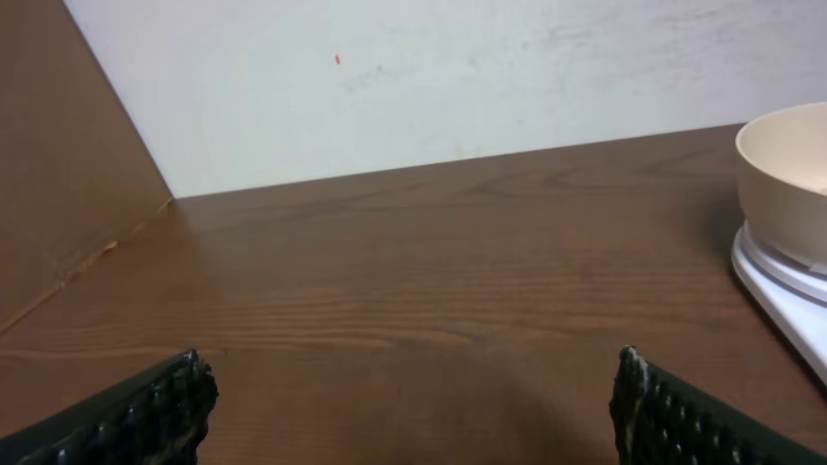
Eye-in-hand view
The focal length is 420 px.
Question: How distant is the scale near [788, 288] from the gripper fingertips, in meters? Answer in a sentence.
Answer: The scale near [788, 288] sits 0.282 m from the gripper's fingertips.

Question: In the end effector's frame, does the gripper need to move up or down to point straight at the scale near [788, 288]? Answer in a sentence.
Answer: In gripper coordinates, the vertical direction toward the scale near [788, 288] is down.

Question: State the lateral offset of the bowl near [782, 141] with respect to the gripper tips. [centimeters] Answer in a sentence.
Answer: Measured sideways from the fingers, the position of the bowl near [782, 141] is 28.1 cm right.

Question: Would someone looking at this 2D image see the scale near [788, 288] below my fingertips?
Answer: No.

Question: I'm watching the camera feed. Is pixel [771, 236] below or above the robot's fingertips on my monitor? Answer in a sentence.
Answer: In the photo, pixel [771, 236] is above the robot's fingertips.

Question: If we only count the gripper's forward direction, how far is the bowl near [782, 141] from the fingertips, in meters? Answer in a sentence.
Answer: Counting only the direction the gripper points, the bowl near [782, 141] is ahead of the jaw tips by 0.246 m.

